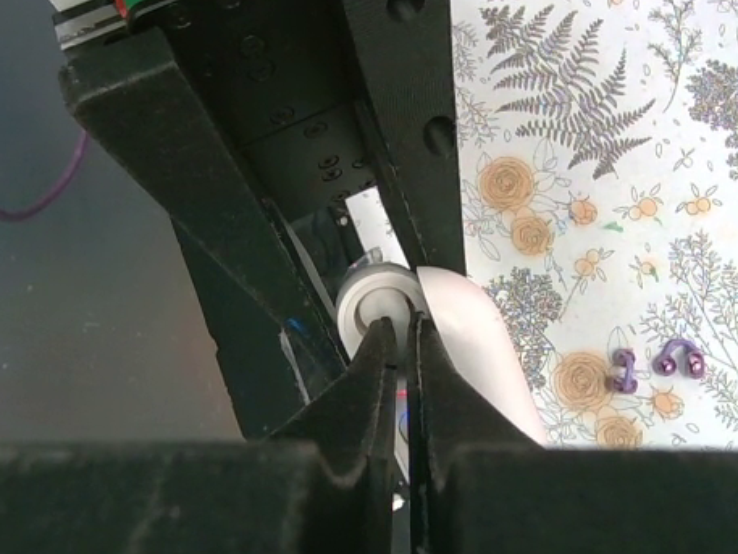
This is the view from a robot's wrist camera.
depth of the spot at pixel (499, 16)
Report lengths in m. 0.463 m
How far off is the spot at pixel (737, 194) from whoever took this picture? Report lengths in m. 0.412 m
What's the range from the camera to the spot at pixel (459, 133)? Report lengths in m. 0.461 m
Does the spot at pixel (444, 302) sit beyond the 0.08 m mark from the camera? Answer yes or no. yes
